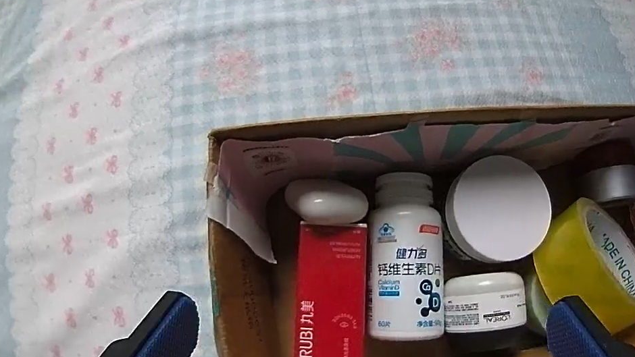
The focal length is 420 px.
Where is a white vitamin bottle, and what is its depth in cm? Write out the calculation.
Pixel: (406, 266)
Edge pixels: (405, 172), (405, 341)
Span in pixels = 341 − 172 = 169 px
Actual span ≈ 10.5 cm
Depth = focal length × actual span ÷ span in pixels = 420 × 10.5 ÷ 169 = 26.1 cm
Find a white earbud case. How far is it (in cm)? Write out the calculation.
Pixel: (326, 200)
Edge pixels: (286, 201), (368, 204)
Span in pixels = √((368 − 286)² + (204 − 201)²) = 82 px
Actual span ≈ 5.0 cm
Depth = focal length × actual span ÷ span in pixels = 420 × 5.0 ÷ 82 = 25.6 cm
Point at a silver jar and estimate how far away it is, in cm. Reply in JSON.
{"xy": [615, 181], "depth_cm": 26.8}
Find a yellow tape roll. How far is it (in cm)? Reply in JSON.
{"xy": [594, 266], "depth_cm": 21.4}
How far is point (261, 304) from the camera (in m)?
0.236
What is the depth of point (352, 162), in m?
0.246
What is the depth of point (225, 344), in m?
0.172
